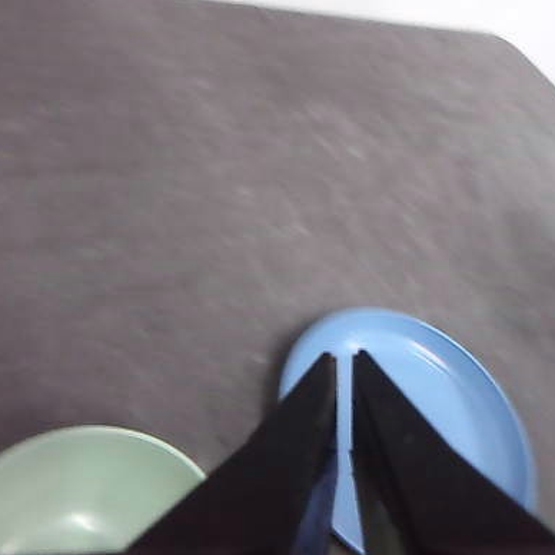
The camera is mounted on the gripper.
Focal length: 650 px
1. Between the plate at (449, 409) and the bowl at (63, 501), which lies closer to the gripper fingers? Answer in a sentence.
Checking the plate at (449, 409) against the bowl at (63, 501), the one nearer my gripper is the bowl.
